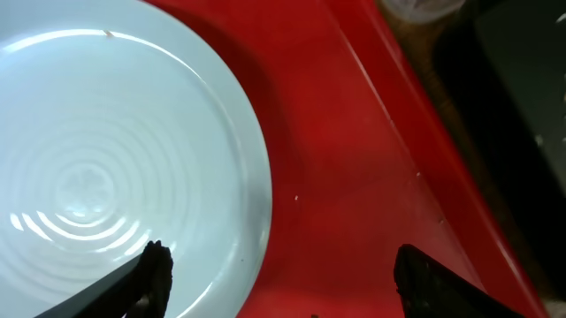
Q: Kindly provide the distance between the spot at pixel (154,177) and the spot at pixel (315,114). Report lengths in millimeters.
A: My estimate is 92 millimeters.
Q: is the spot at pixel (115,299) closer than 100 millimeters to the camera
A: yes
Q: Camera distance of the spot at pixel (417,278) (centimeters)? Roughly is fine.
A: It's about 8 centimeters away.
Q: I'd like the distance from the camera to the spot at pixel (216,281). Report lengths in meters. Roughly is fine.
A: 0.15 meters, roughly.
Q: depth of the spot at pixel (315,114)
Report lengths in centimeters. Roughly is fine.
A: Roughly 16 centimeters.
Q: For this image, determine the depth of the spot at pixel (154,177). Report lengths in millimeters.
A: I'd say 150 millimeters.
